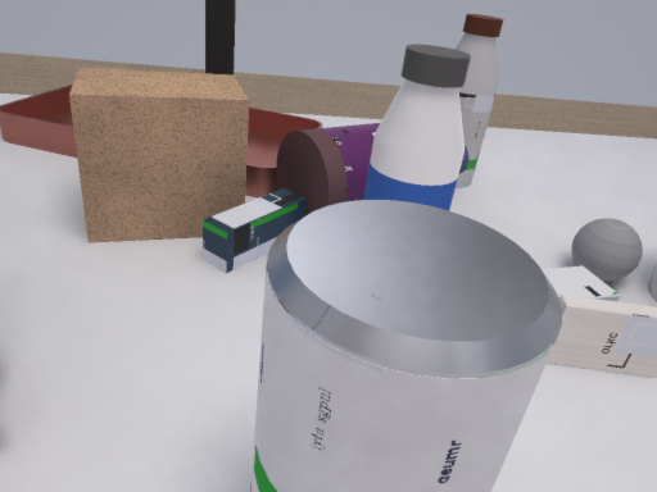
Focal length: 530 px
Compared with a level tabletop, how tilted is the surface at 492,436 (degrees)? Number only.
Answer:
90
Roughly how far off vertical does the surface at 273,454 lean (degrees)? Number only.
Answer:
0
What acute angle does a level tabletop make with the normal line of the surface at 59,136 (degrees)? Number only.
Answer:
0
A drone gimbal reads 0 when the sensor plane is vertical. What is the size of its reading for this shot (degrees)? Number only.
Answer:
30
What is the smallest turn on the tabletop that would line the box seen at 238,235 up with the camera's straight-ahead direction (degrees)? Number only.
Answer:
33
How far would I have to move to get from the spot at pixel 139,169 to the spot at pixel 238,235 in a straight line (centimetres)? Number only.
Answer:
7.2
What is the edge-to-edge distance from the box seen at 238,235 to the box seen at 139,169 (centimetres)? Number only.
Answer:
0.6
